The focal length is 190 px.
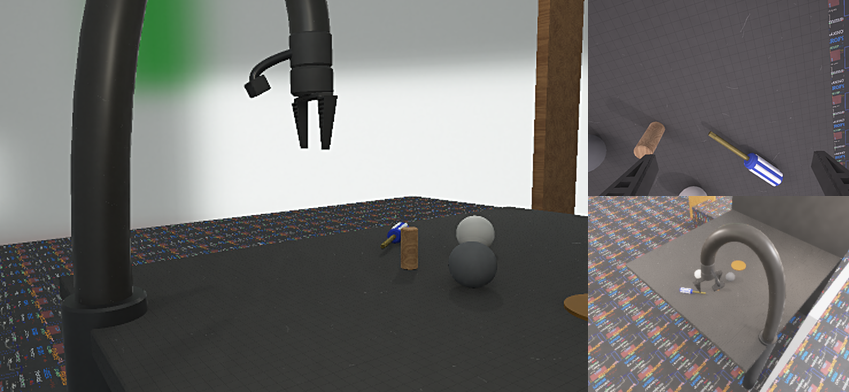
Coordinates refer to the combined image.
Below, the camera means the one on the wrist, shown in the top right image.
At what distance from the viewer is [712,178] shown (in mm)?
354

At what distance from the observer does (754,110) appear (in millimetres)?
285

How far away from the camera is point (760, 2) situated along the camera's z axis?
0.22 metres

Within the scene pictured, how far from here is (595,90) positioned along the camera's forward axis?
0.28m

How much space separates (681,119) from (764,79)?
137 millimetres

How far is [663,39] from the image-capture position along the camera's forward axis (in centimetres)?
24.6

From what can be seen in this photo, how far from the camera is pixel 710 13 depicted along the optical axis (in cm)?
22.9

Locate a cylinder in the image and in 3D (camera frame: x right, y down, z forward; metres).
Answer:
(649, 140), at (-0.092, 0.056, 0.266)

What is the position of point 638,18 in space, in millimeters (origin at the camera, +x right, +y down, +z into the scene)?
(-95, -95, 237)

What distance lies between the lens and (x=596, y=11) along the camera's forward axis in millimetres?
237

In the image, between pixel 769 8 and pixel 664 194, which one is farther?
pixel 664 194

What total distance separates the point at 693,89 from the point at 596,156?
0.565 feet

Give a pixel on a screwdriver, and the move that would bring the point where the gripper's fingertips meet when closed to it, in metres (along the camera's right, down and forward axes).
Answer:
(754,163), offset (0.047, 0.066, 0.192)

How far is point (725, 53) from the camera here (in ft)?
0.82

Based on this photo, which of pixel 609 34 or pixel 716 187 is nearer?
pixel 609 34

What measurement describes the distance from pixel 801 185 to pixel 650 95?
1.002 ft

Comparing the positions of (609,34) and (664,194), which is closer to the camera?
(609,34)

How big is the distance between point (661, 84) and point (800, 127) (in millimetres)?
217

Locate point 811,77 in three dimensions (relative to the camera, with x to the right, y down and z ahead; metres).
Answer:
(0.126, -0.027, 0.257)
